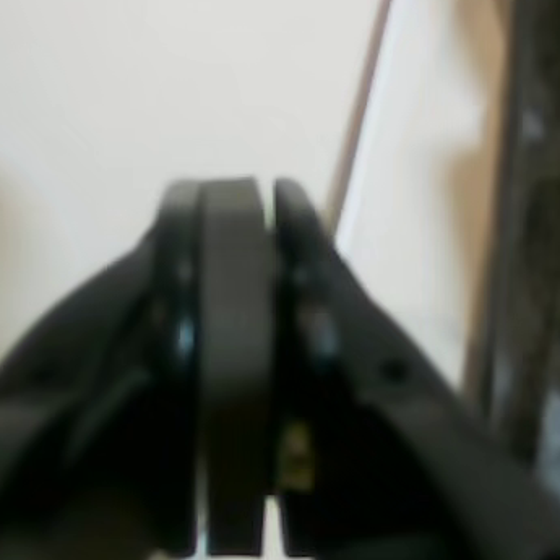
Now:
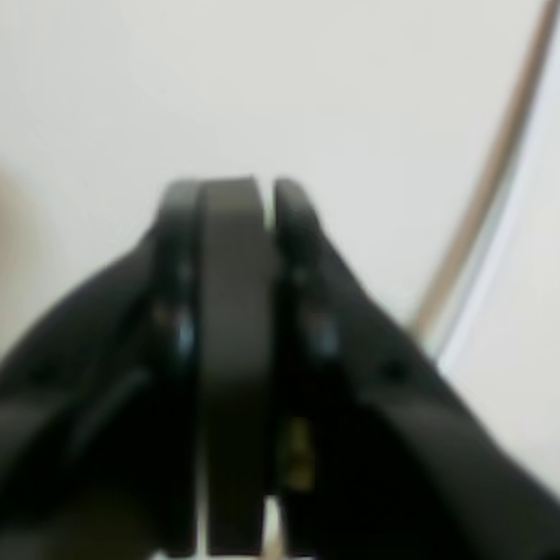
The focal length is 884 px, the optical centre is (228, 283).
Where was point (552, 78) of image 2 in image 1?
[375, 146]
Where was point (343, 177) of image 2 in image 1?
hidden
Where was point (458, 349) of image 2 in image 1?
hidden
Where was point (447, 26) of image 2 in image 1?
[284, 103]
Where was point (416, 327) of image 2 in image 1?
hidden
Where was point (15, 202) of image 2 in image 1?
out of view
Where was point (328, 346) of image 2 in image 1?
on the gripper
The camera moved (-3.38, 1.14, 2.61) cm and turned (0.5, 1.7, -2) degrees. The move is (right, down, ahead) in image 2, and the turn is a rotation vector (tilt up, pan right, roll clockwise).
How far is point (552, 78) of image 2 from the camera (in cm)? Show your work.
Match in image 1: (375, 146)
Lens distortion: small
Corrected for the turn = (375, 146) rotated by (-0.5, -1.7, 2) degrees = (353, 159)
Disparity in x = 353 - 552 = -199 px
Pixels from centre = 353 - 228 = 125 px
Depth = (focal length · move right - pixels from centre · move ahead) / disparity = (884 · (-3.38) - 125 · 2.61) / (-199) = (-2987.92 - 326.25) / (-199) = -3314.17 / (-199) = 16.7 cm
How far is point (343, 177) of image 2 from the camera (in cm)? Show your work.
Match in image 1: hidden, so can't triangulate
Depth by eye ≈ 17.6 cm
